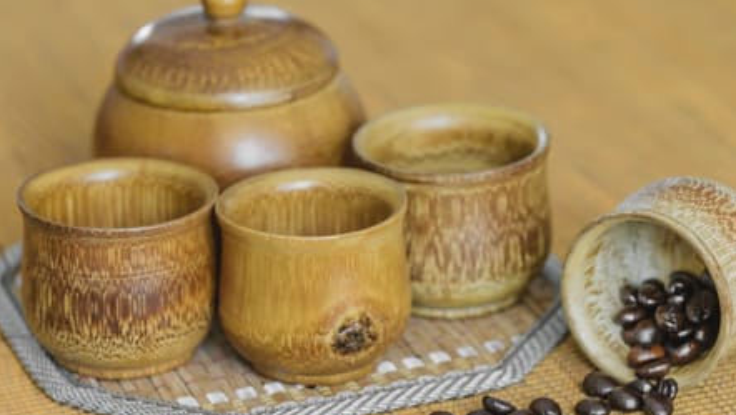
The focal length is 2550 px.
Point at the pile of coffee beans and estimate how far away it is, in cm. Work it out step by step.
Location: (668, 322)
Edges: (628, 360), (711, 280)
Apparent size = sqrt((711 - 628)**2 + (360 - 280)**2) = 115 px
Actual size ~ 3.4 cm
Depth = focal length * actual size / apparent size = 2550 * 3.4 / 115 = 75.4 cm
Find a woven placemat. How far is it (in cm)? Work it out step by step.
Location: (295, 405)
Edges: (30, 375), (565, 330)
Apparent size = sqrt((565 - 30)**2 + (375 - 330)**2) = 537 px
Actual size ~ 16.0 cm
Depth = focal length * actual size / apparent size = 2550 * 16.0 / 537 = 76.0 cm
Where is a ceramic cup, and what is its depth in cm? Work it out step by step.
Location: (119, 264)
Edges: (119, 159), (119, 377)
Apparent size = 377 - 159 = 218 px
Actual size ~ 6.4 cm
Depth = focal length * actual size / apparent size = 2550 * 6.4 / 218 = 74.9 cm
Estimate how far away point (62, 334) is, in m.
0.747
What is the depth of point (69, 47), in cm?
101.6
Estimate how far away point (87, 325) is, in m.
0.743
